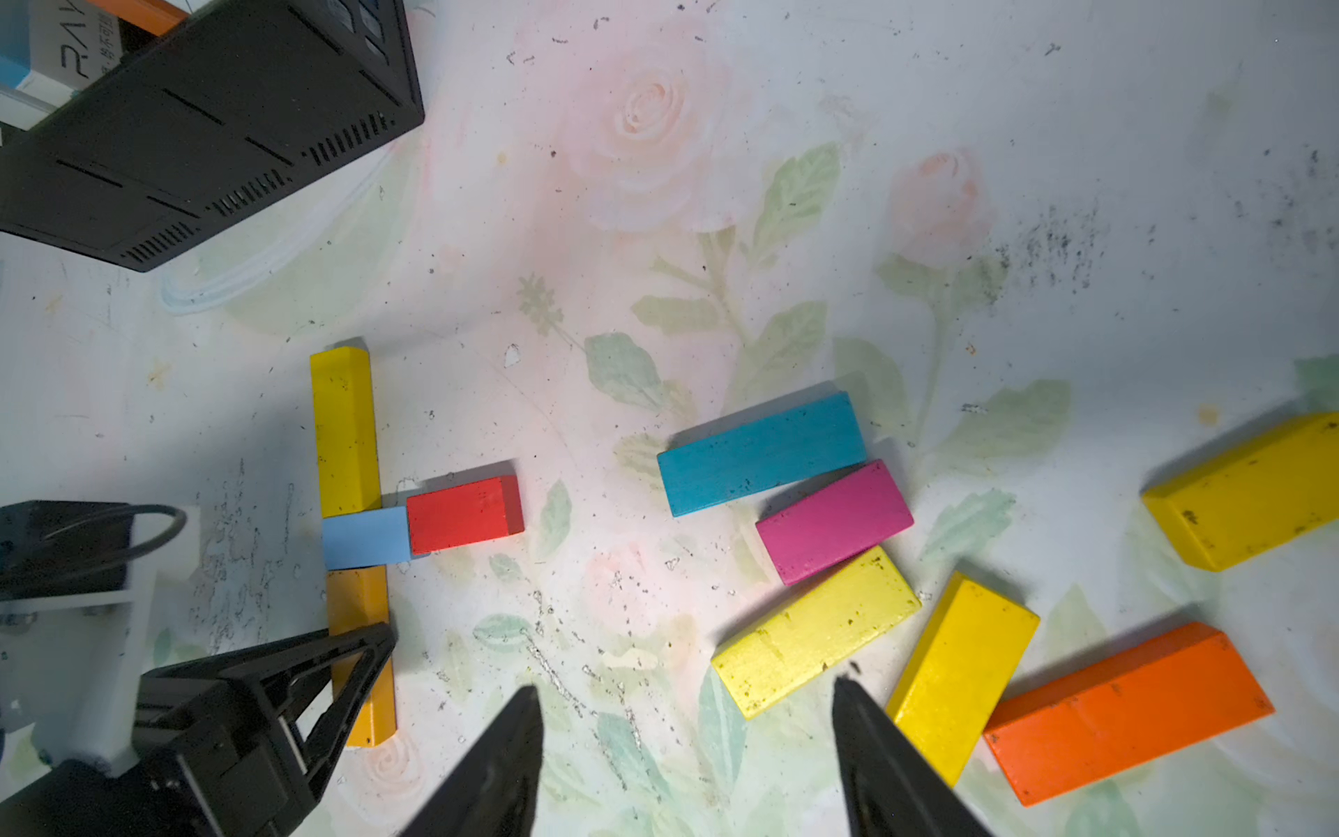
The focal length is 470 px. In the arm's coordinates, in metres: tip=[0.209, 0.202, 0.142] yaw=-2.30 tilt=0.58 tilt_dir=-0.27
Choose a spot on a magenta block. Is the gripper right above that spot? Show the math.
Magenta block: pixel (835, 520)
Going straight down, the gripper lands at: (754, 559)
Gap right in the image: about 0.036 m
Gap up in the image: about 0.020 m
Image right, in the arm's axes = (cos(yaw), sin(yaw)) = (cos(-2.30), sin(-2.30)) = (-0.666, -0.746)
Image up, in the arm's axes = (-sin(yaw), cos(yaw)) = (0.746, -0.666)
Move = gap right * image right + gap up * image up = 0.036 * (-0.666, -0.746) + 0.020 * (0.746, -0.666) = (-0.009, -0.040) m
New position = tip + move = (0.209, 0.202) + (-0.009, -0.040) = (0.200, 0.162) m
Length of the move = sqrt((-0.009)^2 + (-0.040)^2) = 0.041 m
Lined up (within 0.02 m)? 0.041 >= 0.02, so no
